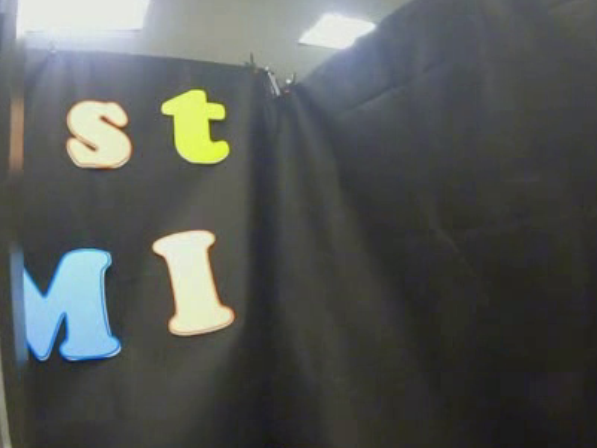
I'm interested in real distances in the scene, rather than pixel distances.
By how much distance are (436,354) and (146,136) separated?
0.98m

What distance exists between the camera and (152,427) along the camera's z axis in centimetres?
99.3

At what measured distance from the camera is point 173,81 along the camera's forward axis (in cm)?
139.0

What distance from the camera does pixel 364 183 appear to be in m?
1.12

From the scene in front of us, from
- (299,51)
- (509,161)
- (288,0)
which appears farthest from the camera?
(299,51)

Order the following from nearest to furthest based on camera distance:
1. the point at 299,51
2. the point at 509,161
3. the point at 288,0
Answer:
the point at 509,161 → the point at 288,0 → the point at 299,51

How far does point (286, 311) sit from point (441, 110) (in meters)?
0.66

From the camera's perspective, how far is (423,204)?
950mm

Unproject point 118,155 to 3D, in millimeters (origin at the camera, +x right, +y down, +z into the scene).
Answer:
(-476, -216, 1206)

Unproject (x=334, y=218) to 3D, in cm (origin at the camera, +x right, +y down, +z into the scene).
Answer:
(9.2, -1.7, 120.3)

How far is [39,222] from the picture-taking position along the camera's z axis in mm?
1032

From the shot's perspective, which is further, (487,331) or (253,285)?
(253,285)

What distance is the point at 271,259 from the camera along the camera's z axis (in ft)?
4.18

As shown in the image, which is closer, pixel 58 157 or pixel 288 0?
pixel 58 157

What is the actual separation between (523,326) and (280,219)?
752mm

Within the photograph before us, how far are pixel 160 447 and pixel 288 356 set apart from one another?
401 millimetres

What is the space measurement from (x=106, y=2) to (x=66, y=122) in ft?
6.75

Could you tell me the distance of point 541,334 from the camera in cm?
69.9

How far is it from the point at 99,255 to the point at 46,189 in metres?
0.24

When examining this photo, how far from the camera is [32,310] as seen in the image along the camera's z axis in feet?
3.13

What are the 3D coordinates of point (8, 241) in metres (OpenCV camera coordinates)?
(-0.245, 0.016, 0.351)

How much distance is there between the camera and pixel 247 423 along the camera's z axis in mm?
1104
